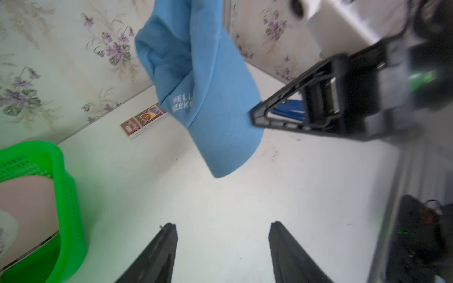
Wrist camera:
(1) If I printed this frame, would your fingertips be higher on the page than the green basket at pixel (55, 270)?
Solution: yes
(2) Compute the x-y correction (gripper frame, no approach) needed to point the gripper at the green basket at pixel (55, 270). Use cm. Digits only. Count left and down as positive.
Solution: [22.3, 15.3]
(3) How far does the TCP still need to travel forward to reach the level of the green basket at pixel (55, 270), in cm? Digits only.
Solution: 5.2
